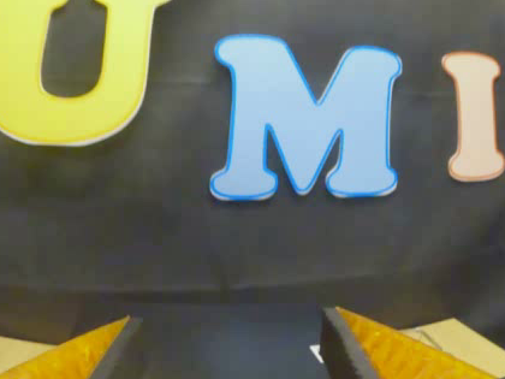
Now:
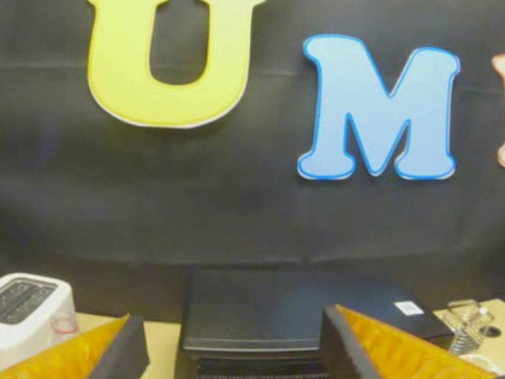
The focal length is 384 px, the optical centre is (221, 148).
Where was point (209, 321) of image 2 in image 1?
hidden
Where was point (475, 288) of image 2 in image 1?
[425, 309]
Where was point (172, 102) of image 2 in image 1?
[65, 117]
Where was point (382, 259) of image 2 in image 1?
[314, 284]
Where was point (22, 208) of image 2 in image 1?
out of view
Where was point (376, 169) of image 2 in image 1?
[303, 186]
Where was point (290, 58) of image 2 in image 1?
[202, 63]
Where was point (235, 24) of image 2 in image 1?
[134, 27]
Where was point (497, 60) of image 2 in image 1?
[446, 60]
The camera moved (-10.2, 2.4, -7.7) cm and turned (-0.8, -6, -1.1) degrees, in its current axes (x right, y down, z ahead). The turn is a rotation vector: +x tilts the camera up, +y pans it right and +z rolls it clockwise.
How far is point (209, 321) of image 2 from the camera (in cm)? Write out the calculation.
Match in image 1: hidden, so can't triangulate
Estimated depth ≈ 43.2 cm
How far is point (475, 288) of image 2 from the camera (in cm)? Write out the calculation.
Match in image 1: (425, 309)
Lens distortion: too large to triangulate
Estimated depth ≈ 75.4 cm
